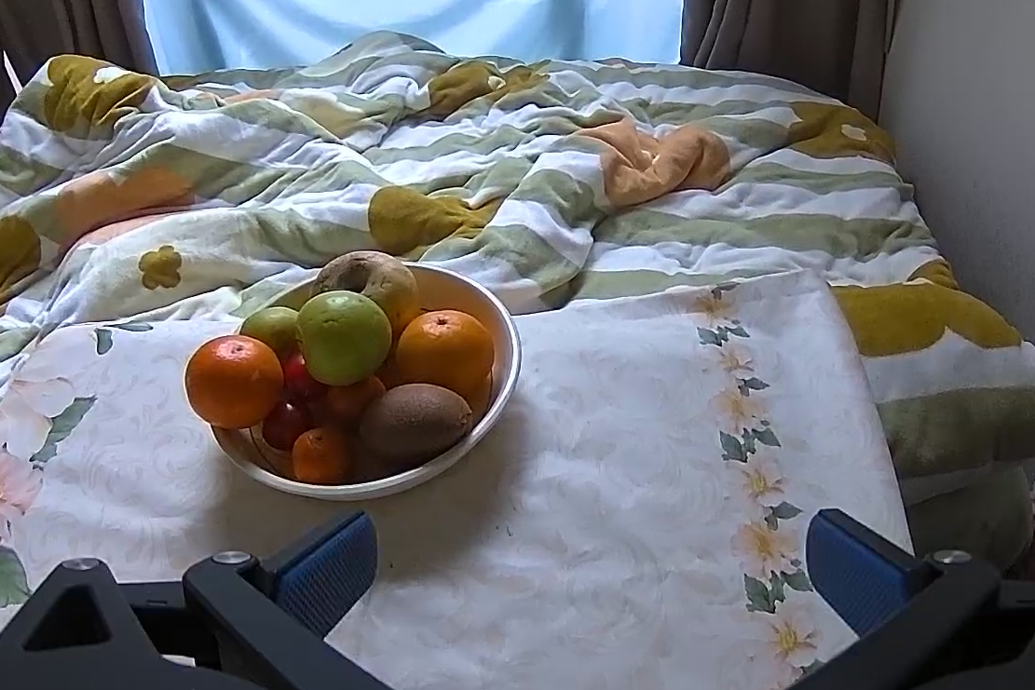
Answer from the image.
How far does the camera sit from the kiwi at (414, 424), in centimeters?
35.7
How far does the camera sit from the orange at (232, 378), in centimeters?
34.6
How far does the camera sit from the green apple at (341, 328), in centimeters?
36.2
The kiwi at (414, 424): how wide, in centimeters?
5.6
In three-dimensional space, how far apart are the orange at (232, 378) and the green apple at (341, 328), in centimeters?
6.8
